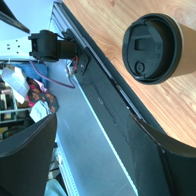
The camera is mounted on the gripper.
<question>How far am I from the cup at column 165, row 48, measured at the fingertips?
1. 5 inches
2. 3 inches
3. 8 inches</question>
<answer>1. 5 inches</answer>
